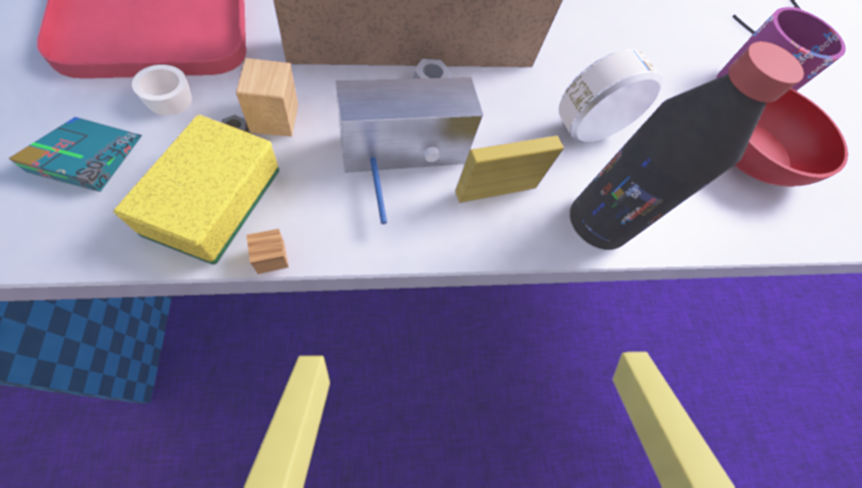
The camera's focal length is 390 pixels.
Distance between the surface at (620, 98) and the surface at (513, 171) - 4.6 in
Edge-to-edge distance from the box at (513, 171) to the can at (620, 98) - 1.9 in
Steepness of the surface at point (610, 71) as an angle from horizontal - 32°
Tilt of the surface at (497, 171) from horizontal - 90°
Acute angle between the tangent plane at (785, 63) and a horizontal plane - 0°
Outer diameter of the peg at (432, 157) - 0.5 in
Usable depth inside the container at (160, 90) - 0.7 in
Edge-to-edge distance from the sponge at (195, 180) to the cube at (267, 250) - 0.6 in
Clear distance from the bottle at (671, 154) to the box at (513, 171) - 1.4 in
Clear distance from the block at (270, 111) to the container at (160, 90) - 2.1 in
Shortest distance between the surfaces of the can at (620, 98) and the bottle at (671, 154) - 2.0 in
